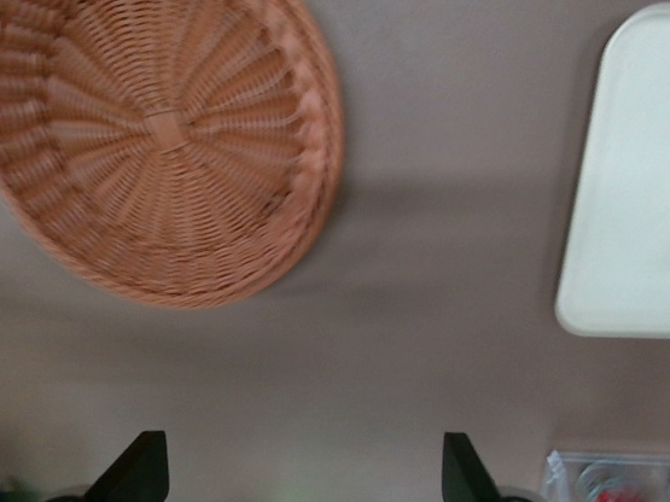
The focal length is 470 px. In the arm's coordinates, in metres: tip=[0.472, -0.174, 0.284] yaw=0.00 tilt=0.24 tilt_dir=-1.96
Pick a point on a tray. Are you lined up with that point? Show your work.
Tray: at (654, 197)
Spot straight below the gripper: (356, 227)
Offset right in the image ≈ 0.253 m
Offset up in the image ≈ 0.029 m
Image right, in the arm's axes = (cos(yaw), sin(yaw)) = (cos(0.00), sin(0.00)) = (1.000, 0.000)
Image up, in the arm's axes = (-sin(yaw), cos(yaw)) = (0.000, 1.000)
Move = offset right × image right + offset up × image up = 0.253 × (1.000, 0.000) + 0.029 × (0.000, 1.000) = (0.253, 0.029) m
Goal = tip + move = (0.472, -0.174) + (0.253, 0.029) = (0.725, -0.145) m
Length of the move = √(0.253² + 0.029²) = 0.255 m
Lined up (within 0.02 m)? 0.255 ≥ 0.02, so no
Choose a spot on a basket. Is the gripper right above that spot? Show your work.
Basket: at (153, 141)
Spot straight below the gripper: (356, 227)
Offset right in the image ≈ -0.170 m
Offset up in the image ≈ 0.077 m
Image right, in the arm's axes = (cos(yaw), sin(yaw)) = (cos(0.00), sin(0.00)) = (1.000, 0.000)
Image up, in the arm's axes = (-sin(yaw), cos(yaw)) = (0.000, 1.000)
Move = offset right × image right + offset up × image up = -0.170 × (1.000, 0.000) + 0.077 × (0.000, 1.000) = (-0.170, 0.077) m
Goal = tip + move = (0.472, -0.174) + (-0.170, 0.077) = (0.302, -0.097) m
Length of the move = √((-0.170)² + 0.077²) = 0.187 m
Lined up (within 0.02 m)? 0.187 ≥ 0.02, so no
